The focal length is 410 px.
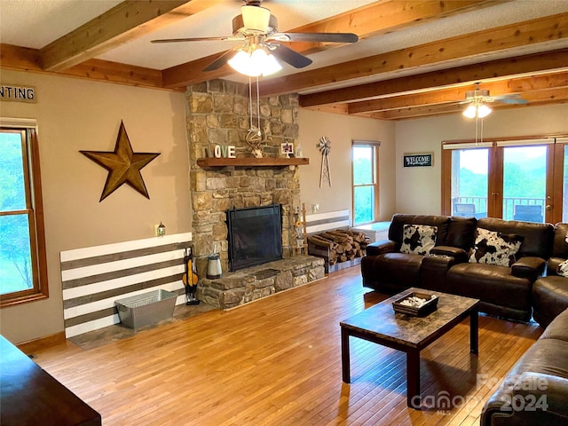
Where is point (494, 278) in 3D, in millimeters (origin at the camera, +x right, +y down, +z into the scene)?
(2155, 667, 4191)

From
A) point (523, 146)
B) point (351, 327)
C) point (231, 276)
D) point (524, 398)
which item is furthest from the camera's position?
point (523, 146)

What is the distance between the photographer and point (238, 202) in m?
5.35

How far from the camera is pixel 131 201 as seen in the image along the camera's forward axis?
443 cm

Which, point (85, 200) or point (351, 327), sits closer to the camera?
point (351, 327)

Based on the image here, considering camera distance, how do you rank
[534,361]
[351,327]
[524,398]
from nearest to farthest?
[524,398]
[534,361]
[351,327]

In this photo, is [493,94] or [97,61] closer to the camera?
[97,61]

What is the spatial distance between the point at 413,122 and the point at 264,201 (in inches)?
166

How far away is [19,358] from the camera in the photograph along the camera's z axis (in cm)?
139

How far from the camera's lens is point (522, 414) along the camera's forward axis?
5.45 ft

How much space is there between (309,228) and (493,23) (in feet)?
13.0

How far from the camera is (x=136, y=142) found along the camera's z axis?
4.43m

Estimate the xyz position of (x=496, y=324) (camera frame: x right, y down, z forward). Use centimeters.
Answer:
(214, 112, 412)

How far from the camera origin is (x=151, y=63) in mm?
4207

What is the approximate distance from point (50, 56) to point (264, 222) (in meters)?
3.10

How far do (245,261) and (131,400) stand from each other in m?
2.66

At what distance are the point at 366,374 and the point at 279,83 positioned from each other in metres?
3.52

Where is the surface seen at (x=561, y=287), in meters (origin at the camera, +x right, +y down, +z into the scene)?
(2.48, 0.66, 3.67)

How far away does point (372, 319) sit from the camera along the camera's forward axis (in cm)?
308

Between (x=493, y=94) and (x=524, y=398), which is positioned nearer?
(x=524, y=398)

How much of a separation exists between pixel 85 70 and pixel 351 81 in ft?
9.13

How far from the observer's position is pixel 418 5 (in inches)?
103

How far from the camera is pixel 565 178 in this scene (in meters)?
6.69
